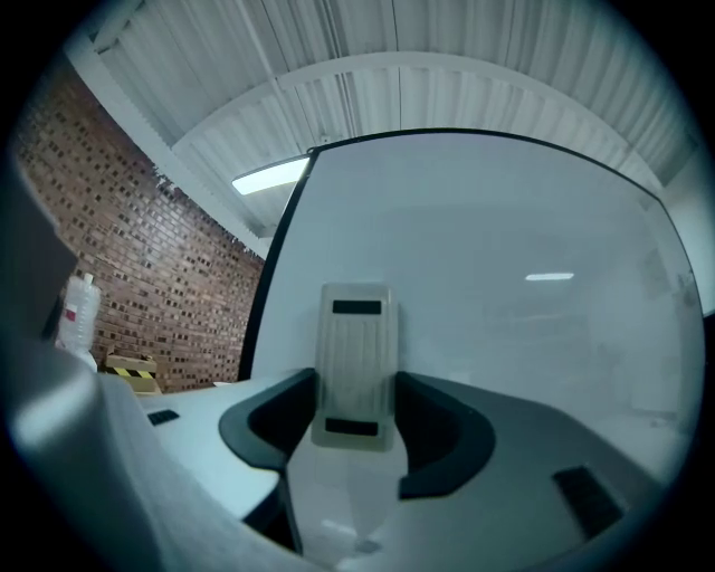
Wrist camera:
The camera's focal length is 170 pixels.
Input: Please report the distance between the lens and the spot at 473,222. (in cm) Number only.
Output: 15
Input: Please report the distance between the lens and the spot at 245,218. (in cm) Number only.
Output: 233
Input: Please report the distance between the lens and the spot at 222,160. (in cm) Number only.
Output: 137
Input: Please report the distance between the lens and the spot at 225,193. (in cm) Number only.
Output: 183
